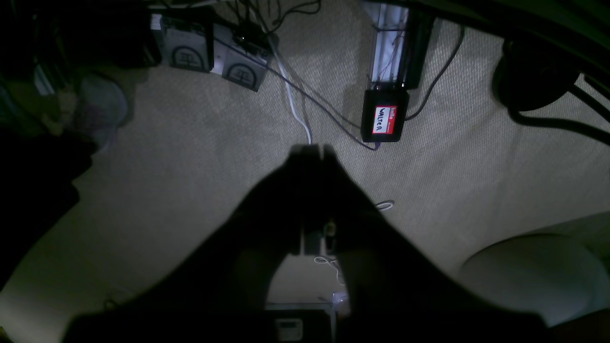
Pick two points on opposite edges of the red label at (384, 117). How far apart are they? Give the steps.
Actual size ≈ 6.7 cm
Opposite edges: (382, 133), (386, 105)
Size in pixels = sqrt((386 - 382)^2 + (133 - 105)^2) = 28 px
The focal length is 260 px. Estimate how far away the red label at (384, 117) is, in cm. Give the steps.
Distance from the camera = focal length * actual size / size in pixels = 260 * 6.7 / 28 = 62.2 cm
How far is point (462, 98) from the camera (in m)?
0.658
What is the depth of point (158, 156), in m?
0.806
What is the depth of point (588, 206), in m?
0.866
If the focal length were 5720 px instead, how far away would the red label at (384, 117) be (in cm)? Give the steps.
Distance from the camera = focal length * actual size / size in pixels = 5720 * 6.7 / 28 = 1368.7 cm
